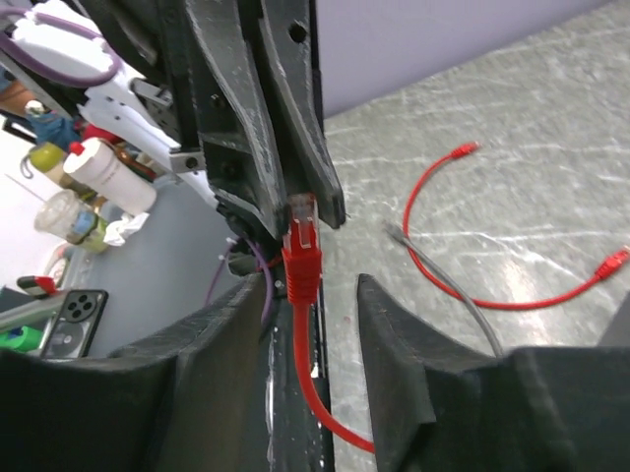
The point at (596, 168) appears at a camera distance of 46 centimetres.
The point at (157, 381) appears at a camera distance of 5 centimetres.
The point at (110, 301) appears at a camera distance of 72 centimetres.
The point at (172, 346) appears at a camera distance of 8 centimetres.
